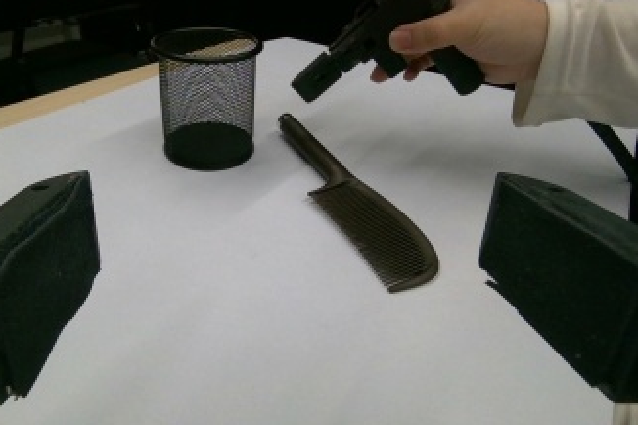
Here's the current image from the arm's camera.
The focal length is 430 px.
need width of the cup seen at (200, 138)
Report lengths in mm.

75

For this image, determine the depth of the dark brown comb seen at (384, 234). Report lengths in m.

0.299

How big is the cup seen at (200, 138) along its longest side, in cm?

12.6

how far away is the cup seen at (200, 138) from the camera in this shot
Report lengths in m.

0.350

